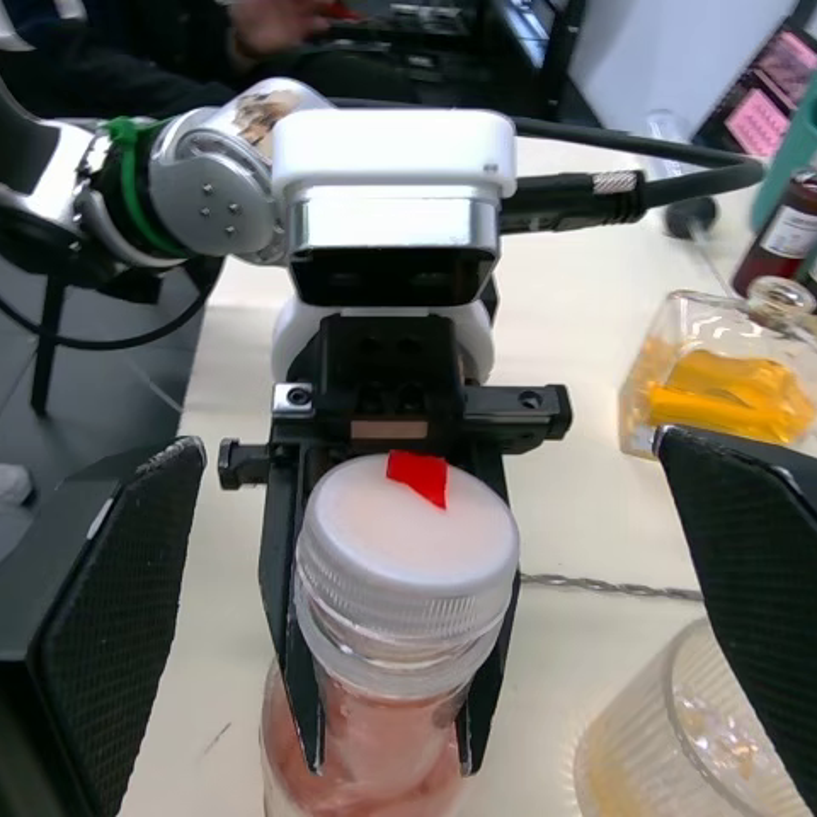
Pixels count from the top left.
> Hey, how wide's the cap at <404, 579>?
The true width of the cap at <404, 579> is 3.6 cm.
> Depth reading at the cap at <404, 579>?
The camera sees the cap at <404, 579> at a depth of 9.9 cm.
